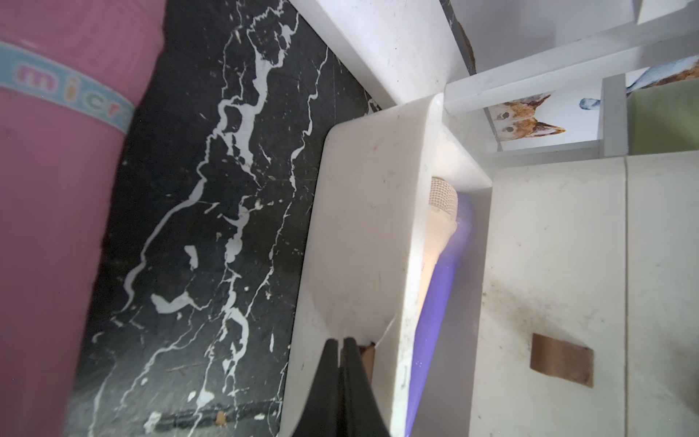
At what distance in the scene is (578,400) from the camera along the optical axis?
14.9 cm

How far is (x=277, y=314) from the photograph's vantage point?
0.150 m

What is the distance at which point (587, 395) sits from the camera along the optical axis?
14.7cm

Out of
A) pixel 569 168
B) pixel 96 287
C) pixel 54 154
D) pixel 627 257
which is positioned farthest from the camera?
pixel 569 168

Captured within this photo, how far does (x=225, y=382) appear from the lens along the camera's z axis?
0.422 feet

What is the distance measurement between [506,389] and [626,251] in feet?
0.372

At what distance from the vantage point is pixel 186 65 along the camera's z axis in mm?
113

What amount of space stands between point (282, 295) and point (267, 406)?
0.062 metres

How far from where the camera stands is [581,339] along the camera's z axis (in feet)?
0.507

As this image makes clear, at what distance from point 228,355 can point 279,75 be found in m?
0.151

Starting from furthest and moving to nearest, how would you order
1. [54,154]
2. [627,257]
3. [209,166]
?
[627,257]
[209,166]
[54,154]

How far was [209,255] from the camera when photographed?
0.122 metres

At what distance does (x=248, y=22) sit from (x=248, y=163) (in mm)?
72

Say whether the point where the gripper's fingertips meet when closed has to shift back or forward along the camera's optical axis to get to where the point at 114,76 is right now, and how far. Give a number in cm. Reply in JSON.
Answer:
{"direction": "back", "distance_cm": 2.3}

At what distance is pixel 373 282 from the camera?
4.79 inches

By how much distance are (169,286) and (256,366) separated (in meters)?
0.066

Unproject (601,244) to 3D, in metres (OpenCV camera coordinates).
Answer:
(0.170, 0.019, 0.160)

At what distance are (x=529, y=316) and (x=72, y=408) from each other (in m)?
0.248

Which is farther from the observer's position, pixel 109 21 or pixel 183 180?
pixel 183 180

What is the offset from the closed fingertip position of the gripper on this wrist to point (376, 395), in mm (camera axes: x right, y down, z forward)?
(15, 26, 14)

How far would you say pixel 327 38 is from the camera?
6.60 inches

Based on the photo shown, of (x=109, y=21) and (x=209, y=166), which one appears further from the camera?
(x=209, y=166)

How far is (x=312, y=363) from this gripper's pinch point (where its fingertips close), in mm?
58

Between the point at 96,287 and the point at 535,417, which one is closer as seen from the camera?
the point at 96,287

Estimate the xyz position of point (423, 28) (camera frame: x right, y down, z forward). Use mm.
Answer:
(81, -172, 242)

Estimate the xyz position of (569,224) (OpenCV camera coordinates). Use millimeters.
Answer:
(161, 7, 173)

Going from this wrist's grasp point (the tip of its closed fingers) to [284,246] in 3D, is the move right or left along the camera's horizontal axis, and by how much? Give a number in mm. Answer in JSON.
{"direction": "left", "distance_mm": 36}
